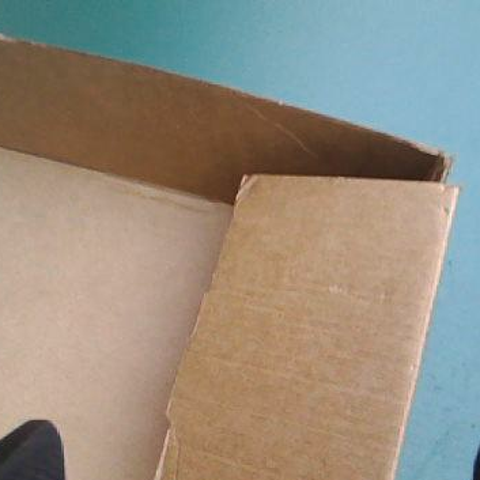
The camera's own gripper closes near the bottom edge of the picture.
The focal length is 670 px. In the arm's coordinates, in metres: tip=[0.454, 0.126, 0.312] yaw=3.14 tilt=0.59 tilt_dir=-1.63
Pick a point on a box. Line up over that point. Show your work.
Box: pixel (41, 193)
Spot straight below the gripper: (251, 462)
Gap right in the picture: about -0.114 m
Gap up in the picture: about 0.139 m
Picture right, in the arm's axes = (cos(yaw), sin(yaw)) = (cos(3.14), sin(3.14)) = (-1.000, 0.002)
Picture up, in the arm's axes = (-sin(yaw), cos(yaw)) = (-0.002, -1.000)
Move = gap right * picture right + gap up * picture up = -0.114 * (-1.000, 0.002) + 0.139 * (-0.002, -1.000) = (0.114, -0.139) m
Target = tip + move = (0.454, 0.126) + (0.114, -0.139) = (0.568, -0.013) m
Length of the move = sqrt(0.114^2 + (-0.139)^2) = 0.180 m
Lined up to begin with (within 0.02 m)? 0.180 >= 0.02, so no
